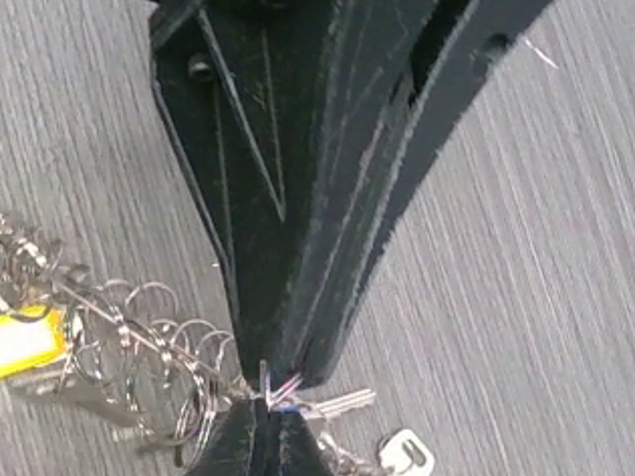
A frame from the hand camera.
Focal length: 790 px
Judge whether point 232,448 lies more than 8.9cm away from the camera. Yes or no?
Yes
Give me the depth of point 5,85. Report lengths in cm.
Somewhere near 31cm.
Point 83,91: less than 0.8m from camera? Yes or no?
Yes
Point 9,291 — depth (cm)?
It's 29cm away.
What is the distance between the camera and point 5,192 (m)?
I'd say 0.29m.
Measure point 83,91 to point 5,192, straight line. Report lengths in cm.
I'd say 5cm.
